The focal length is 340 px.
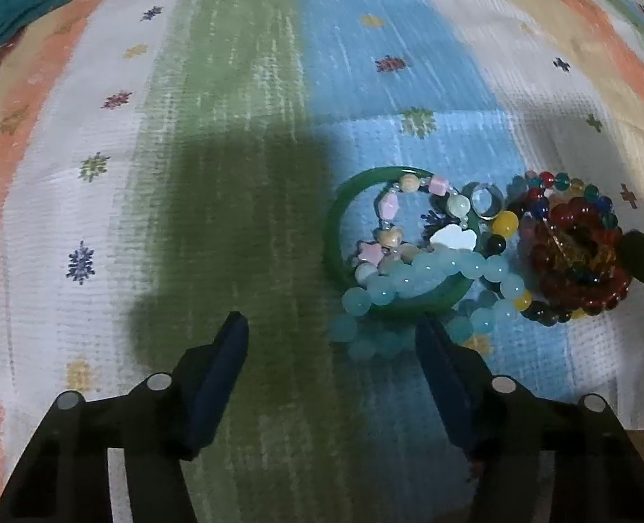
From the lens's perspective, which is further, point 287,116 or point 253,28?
point 253,28

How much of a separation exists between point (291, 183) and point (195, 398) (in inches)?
4.39

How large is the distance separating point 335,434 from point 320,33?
0.24 metres

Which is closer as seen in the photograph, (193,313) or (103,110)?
(193,313)

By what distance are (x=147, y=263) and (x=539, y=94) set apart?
25.8cm

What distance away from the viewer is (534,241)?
0.14 metres

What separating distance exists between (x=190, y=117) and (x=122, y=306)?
111 mm

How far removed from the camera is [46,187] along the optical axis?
0.514 feet

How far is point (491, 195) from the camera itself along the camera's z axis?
5.97 inches

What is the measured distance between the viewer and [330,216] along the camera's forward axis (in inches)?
5.97

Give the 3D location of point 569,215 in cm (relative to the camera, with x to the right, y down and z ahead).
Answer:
(12.6, -2.1, 13.5)

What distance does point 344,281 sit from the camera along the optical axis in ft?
0.47

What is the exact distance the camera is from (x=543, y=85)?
17.4 cm

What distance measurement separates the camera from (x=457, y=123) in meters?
0.17

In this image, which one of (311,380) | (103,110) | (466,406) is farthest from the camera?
(103,110)

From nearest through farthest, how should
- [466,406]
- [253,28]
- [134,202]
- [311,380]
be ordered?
[466,406] < [311,380] < [134,202] < [253,28]

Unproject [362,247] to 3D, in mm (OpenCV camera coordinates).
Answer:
(18, -6, 147)

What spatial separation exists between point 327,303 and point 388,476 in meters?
0.08

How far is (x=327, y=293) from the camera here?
142mm

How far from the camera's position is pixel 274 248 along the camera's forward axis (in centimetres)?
14.7

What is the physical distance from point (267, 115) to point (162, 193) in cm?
7.1

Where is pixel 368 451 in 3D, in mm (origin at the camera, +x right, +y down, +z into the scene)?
(18, 78, 120)

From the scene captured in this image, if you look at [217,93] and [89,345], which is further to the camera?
[217,93]
